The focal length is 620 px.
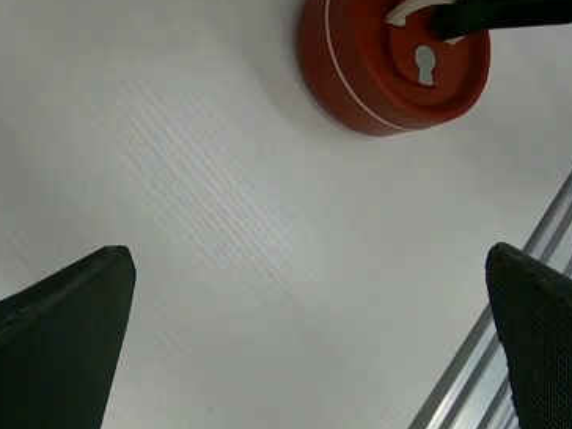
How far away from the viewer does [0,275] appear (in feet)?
0.936

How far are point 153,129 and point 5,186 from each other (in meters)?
0.079

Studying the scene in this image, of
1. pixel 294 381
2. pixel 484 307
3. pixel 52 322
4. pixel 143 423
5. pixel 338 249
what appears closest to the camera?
pixel 52 322

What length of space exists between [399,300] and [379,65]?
160 mm

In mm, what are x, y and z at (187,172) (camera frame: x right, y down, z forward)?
(-54, -24, 338)

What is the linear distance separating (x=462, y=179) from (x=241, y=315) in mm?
207

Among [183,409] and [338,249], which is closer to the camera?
[183,409]

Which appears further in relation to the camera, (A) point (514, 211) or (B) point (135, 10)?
(A) point (514, 211)

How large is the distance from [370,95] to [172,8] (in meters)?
0.122

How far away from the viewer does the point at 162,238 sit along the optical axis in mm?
328

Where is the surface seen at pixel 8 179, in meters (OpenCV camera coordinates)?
(-0.130, -0.016, 0.289)

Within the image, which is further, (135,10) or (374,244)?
(374,244)

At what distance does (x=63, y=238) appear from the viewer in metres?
0.301

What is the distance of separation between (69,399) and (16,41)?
0.234 m

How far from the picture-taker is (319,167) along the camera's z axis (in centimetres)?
38.6

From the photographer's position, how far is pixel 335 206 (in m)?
0.390

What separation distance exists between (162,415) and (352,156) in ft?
0.637

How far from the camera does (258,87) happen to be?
36.6cm

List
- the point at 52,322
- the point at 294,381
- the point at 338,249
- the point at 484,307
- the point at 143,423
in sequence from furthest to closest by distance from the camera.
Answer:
1. the point at 484,307
2. the point at 338,249
3. the point at 294,381
4. the point at 143,423
5. the point at 52,322

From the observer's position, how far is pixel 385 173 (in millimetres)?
415

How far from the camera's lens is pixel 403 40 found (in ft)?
1.146

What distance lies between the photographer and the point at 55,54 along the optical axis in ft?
0.998

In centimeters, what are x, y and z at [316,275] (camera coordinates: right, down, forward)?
(1.9, 3.7, 37.9)
